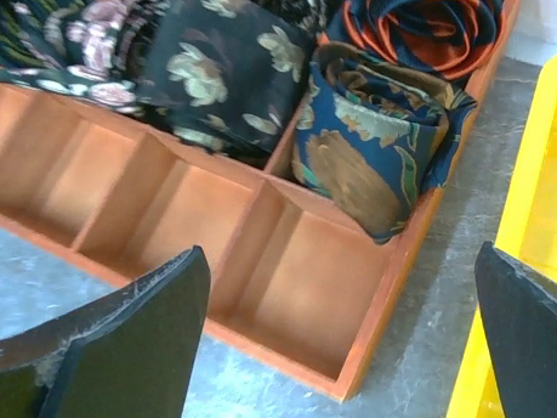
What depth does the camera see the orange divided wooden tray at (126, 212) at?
33.7 cm
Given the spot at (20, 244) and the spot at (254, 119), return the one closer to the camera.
the spot at (254, 119)
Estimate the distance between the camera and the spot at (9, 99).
41.6 cm
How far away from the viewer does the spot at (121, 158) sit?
37.6 cm
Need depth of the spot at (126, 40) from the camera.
31.0 cm
